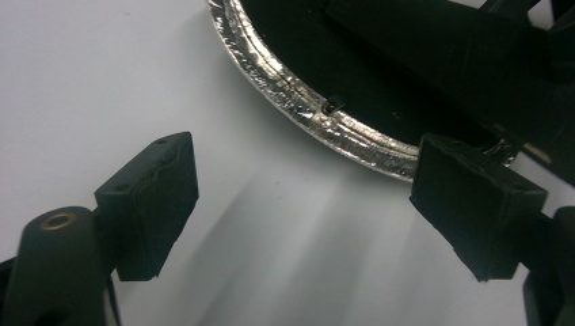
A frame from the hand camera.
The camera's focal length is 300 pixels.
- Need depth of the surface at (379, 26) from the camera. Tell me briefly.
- Roughly 13.5 cm.
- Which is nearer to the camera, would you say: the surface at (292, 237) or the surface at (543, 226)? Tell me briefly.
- Going with the surface at (543, 226).
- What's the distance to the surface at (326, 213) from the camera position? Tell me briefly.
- 12.5 cm or so.
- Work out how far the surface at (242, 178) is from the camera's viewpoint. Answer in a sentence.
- I'd say 13.0 cm.
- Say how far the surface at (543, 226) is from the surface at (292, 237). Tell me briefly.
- Somewhere around 7.8 cm.
